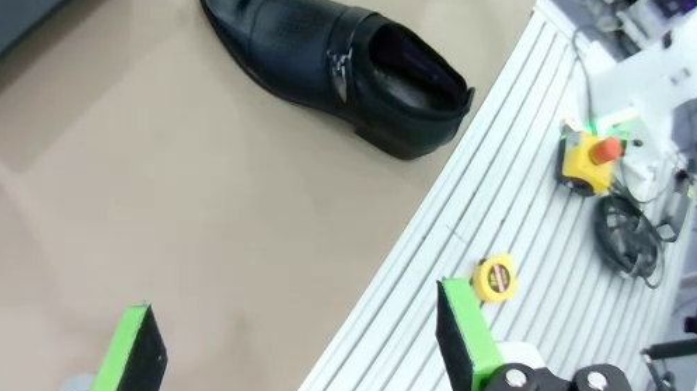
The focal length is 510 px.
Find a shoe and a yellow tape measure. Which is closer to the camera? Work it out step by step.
Shoe: pixel (347, 62), depth ≈ 41.5 cm
Yellow tape measure: pixel (495, 278), depth ≈ 61.9 cm
Depths: 41.5 < 61.9
Closer to the camera: shoe
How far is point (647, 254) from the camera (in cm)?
70.6
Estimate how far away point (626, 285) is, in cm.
71.5
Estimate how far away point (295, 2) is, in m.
0.450
